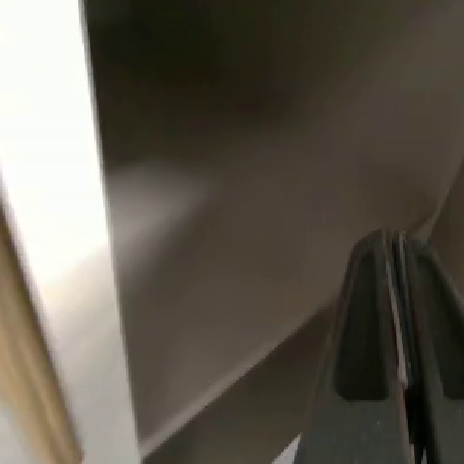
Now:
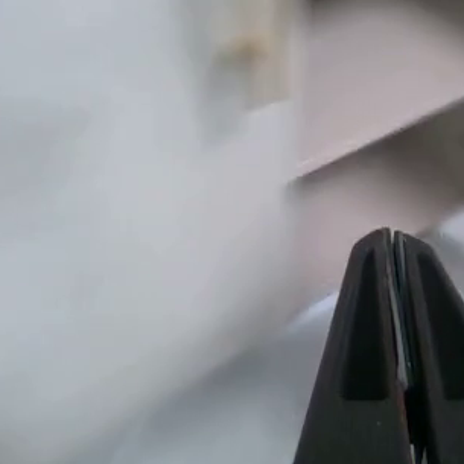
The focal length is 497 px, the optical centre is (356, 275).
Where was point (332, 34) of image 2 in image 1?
[161, 185]
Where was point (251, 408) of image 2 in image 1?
out of view
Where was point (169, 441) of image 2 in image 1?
out of view
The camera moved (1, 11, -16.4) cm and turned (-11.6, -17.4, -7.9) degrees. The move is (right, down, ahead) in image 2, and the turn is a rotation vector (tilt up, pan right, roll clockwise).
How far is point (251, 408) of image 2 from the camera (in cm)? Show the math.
In image 1: out of view, so can't triangulate
Depth by eye ≈ 75.5 cm
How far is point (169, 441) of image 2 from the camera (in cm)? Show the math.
In image 1: out of view, so can't triangulate
Depth by eye ≈ 70.9 cm
